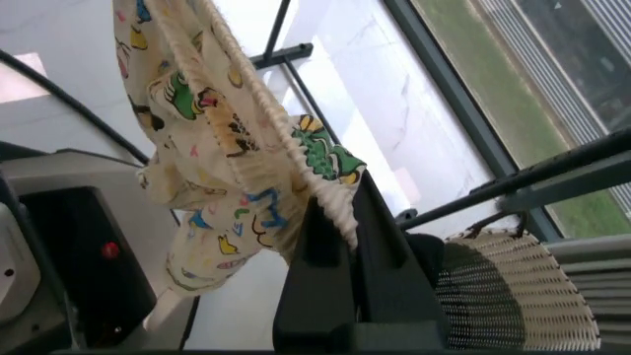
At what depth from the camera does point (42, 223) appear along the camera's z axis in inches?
21.79

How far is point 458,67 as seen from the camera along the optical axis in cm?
144.3

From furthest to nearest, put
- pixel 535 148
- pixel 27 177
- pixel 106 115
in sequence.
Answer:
pixel 535 148 > pixel 106 115 > pixel 27 177

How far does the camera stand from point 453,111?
1.46 metres

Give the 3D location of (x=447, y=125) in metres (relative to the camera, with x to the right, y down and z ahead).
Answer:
(0.590, -0.233, 1.427)

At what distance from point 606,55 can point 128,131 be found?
1514mm

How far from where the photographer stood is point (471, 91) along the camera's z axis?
4.705ft

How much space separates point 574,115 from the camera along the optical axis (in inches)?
45.90

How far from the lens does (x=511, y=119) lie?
134.9cm

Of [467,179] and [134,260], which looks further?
[467,179]

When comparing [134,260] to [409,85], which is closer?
[134,260]

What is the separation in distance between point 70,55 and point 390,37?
124.5 centimetres

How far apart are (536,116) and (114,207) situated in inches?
57.47

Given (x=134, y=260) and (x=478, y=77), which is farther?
(x=478, y=77)

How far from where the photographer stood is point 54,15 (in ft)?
3.01

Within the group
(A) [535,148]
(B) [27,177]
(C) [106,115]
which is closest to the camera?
(B) [27,177]

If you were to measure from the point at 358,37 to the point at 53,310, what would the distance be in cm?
140.3

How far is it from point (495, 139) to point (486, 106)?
0.15 metres

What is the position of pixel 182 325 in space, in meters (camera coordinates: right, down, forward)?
(-0.244, 0.273, 0.585)

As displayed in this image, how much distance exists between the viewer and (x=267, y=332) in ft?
2.88

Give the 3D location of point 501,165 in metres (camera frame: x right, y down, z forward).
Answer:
(0.813, -0.056, 1.390)

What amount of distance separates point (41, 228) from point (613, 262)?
60.00 inches

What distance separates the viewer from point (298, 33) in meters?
1.30
